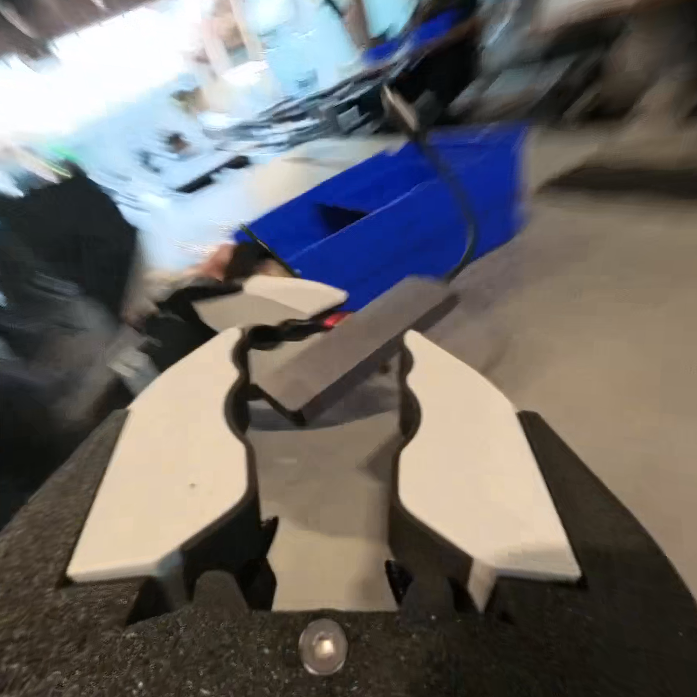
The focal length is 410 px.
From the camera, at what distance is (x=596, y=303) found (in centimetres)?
33.0

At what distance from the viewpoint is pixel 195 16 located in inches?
191.02

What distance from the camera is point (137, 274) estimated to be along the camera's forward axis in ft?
3.998

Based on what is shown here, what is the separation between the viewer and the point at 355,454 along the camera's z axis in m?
0.296

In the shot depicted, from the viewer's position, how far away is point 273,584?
236 millimetres

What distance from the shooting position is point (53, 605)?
5.2 cm

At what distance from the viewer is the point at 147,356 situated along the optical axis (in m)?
0.263

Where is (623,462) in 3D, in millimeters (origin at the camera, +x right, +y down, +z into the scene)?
(144, 61, 224)

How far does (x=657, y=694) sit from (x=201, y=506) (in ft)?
0.215

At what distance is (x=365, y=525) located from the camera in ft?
0.811

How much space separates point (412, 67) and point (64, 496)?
3.876 m

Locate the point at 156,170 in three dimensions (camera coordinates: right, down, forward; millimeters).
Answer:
(-2135, -1944, 4435)

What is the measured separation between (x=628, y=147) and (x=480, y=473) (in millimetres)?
625

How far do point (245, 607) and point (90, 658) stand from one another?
1.8 cm

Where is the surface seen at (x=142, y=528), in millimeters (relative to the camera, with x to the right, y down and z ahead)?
(-34, 29, 63)

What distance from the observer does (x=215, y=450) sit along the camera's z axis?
0.257ft

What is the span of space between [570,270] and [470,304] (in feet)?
0.289

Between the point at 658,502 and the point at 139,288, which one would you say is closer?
the point at 658,502
